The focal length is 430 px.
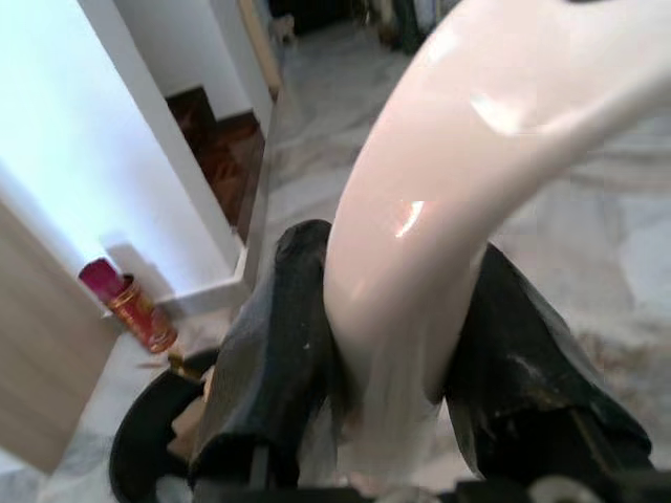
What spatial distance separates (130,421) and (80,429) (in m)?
0.49

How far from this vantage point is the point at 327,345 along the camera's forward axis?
0.06 metres

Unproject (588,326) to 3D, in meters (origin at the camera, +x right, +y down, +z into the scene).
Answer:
(0.544, 0.174, 0.912)

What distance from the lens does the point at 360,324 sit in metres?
0.06

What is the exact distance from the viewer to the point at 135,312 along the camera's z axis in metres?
1.15

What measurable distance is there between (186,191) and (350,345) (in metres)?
1.10

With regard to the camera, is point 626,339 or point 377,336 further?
point 626,339

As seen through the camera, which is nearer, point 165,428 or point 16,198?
point 165,428

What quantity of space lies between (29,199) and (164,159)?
14.55 inches

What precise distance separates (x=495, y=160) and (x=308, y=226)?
0.119ft

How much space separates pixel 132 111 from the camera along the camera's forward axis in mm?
948

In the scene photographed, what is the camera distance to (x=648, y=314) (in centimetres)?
89.6

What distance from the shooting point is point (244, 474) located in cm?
7.2

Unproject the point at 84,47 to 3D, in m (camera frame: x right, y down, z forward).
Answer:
(-0.517, -0.406, 0.871)

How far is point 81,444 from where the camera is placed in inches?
41.43

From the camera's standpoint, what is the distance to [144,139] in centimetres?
98.4

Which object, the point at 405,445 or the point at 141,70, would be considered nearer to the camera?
the point at 405,445

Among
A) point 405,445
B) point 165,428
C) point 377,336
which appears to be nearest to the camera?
point 377,336

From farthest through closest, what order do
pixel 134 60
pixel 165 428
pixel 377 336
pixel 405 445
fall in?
pixel 134 60, pixel 165 428, pixel 405 445, pixel 377 336

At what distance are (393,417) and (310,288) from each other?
29mm

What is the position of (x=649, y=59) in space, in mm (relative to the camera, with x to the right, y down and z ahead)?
(45, -27, 61)

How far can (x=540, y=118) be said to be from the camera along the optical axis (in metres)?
0.07

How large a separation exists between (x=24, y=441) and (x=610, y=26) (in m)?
1.25
